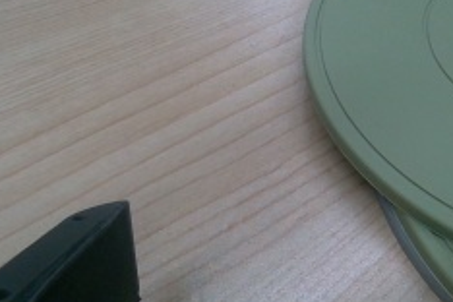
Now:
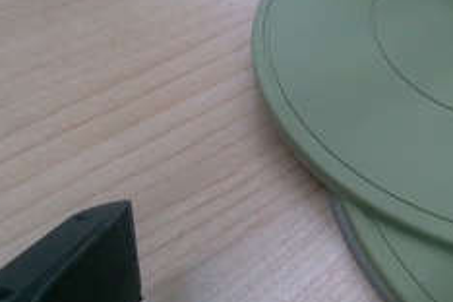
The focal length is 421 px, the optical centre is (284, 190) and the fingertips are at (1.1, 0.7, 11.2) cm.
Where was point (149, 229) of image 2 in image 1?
[198, 221]
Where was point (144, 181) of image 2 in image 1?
[190, 174]
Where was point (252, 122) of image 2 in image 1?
[297, 116]
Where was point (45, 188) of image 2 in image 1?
[92, 181]
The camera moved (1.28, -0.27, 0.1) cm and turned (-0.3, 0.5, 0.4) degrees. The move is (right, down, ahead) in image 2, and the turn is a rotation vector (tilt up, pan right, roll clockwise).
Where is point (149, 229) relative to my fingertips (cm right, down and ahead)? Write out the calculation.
Same point in image 1: (198, 221)
Lens distortion: small
Corrected for the turn = (198, 221) rotated by (0.3, -0.5, -0.4) degrees = (194, 219)
Disparity in x = 194 − 149 = 45 px
Pixels from centre = 194 − 284 = -90 px
Depth = (focal length × move right − pixels from centre × move ahead) / disparity = (421 × 1.28 − (-90) × 0.1) / 45 = (538.88 − (-9)) / 45 = 547.88 / 45 = 12.2 cm
Right of the camera = (x − centre x) × depth / focal length = (149 − 284) × 12.2 / 421 = -3.9 cm
Down from the camera = (y − centre y) × depth / focal length = (229 − 190) × 12.2 / 421 = 1.1 cm
From the fingertips = (right, down, depth) − fingertips = (-3.9, 1.1, 12.2) − (1.1, 0.7, 11.2) = (-5.0, 0.4, 1.0) cm
Between the fingers? maybe
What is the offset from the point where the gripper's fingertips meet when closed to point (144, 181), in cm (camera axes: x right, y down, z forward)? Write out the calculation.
Same point in image 1: (190, 174)
Lens distortion: small
Corrected for the turn = (190, 174) rotated by (0.3, -0.5, -0.4) degrees = (186, 172)
Disparity in x = 186 − 144 = 42 px
Pixels from centre = 186 − 284 = -98 px
Depth = (focal length × move right − pixels from centre × move ahead) / disparity = (421 × 1.28 − (-98) × 0.1) / 42 = (538.88 − (-9.8)) / 42 = 548.68 / 42 = 13.1 cm
Right of the camera = (x − centre x) × depth / focal length = (144 − 284) × 13.1 / 421 = -4.4 cm
Down from the camera = (y − centre y) × depth / focal length = (181 − 190) × 13.1 / 421 = -0.3 cm
From the fingertips = (right, down, depth) − fingertips = (-4.4, -0.3, 13.1) − (1.1, 0.7, 11.2) = (-5.5, -1.0, 1.9) cm
Between the fingers? no
